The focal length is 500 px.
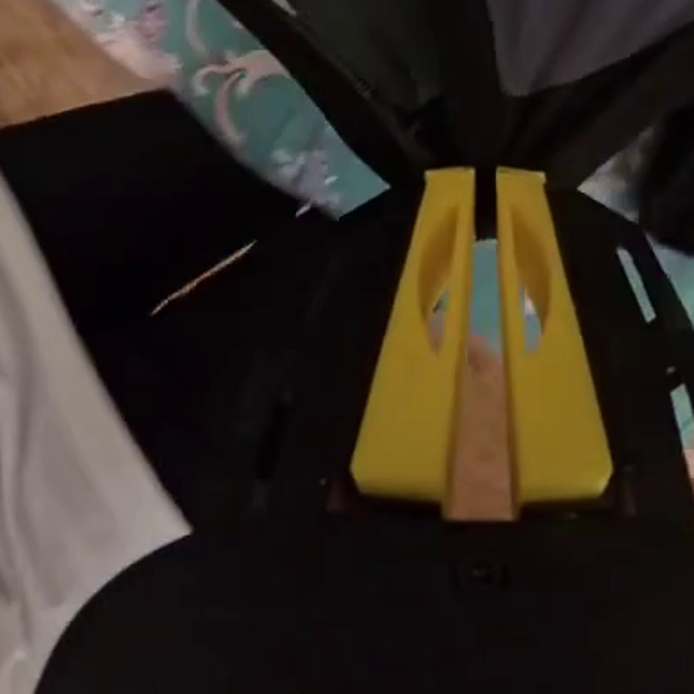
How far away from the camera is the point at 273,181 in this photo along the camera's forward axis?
0.41 m

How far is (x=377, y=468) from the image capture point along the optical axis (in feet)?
0.23

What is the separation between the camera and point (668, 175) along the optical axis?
0.27 metres

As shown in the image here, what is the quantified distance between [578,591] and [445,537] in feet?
0.05

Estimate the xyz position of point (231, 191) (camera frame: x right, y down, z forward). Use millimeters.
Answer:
(-103, -127, 420)

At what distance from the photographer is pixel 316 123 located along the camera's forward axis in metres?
0.36

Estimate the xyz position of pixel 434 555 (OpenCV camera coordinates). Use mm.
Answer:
(9, 24, 57)

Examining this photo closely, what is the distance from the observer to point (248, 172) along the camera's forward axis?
420 mm

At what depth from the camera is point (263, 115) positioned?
1.269 feet

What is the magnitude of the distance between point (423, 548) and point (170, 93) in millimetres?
466

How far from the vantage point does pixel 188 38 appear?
39.2 cm

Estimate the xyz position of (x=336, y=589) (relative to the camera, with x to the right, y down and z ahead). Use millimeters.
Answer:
(-2, 28, 56)

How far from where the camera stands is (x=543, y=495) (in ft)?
0.21

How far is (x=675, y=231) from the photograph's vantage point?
0.29m
